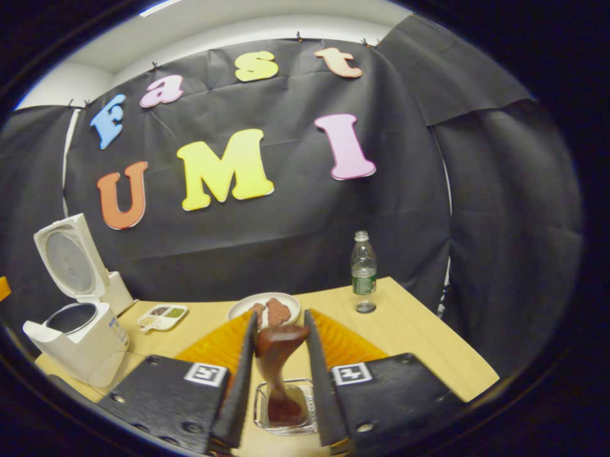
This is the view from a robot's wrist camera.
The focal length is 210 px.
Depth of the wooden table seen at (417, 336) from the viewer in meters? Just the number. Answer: 0.320
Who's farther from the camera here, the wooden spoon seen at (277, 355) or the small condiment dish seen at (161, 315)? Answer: small condiment dish
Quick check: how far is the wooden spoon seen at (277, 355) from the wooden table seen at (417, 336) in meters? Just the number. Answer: 0.375
